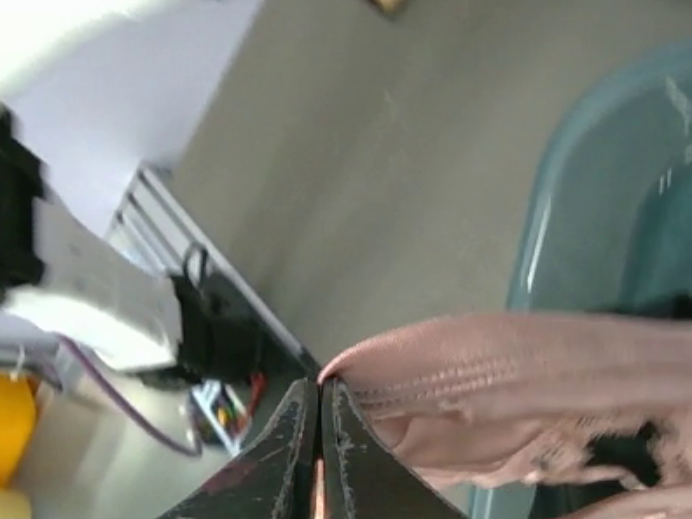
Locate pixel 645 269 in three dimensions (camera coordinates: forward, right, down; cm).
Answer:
(42.9, 18.7, 0.7)

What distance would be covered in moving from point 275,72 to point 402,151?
0.204 m

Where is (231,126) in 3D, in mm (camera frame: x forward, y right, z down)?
(743, -123, -142)

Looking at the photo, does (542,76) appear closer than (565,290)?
No

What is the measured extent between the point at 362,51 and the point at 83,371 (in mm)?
518

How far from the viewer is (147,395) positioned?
0.740 meters

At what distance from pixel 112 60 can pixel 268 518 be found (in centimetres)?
75.3

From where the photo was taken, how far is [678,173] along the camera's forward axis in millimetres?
424

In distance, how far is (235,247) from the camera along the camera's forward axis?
70.0 centimetres

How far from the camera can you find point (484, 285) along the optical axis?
503mm

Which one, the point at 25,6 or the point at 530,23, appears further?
the point at 530,23

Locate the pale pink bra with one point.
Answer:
(602, 381)

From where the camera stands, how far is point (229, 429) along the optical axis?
2.110 ft

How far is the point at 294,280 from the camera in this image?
2.078 ft

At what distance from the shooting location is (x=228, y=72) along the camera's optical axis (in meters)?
0.764

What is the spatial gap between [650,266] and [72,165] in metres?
0.633

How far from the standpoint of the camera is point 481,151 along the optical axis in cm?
52.9

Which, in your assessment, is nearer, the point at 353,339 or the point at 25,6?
the point at 25,6
